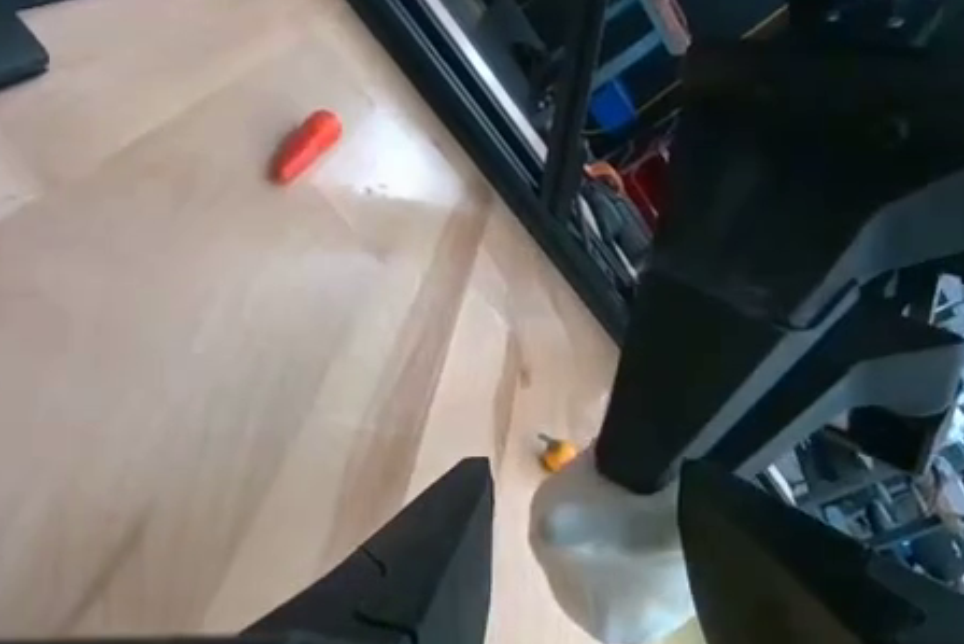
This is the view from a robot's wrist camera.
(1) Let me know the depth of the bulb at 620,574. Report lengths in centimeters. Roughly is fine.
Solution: 11 cm
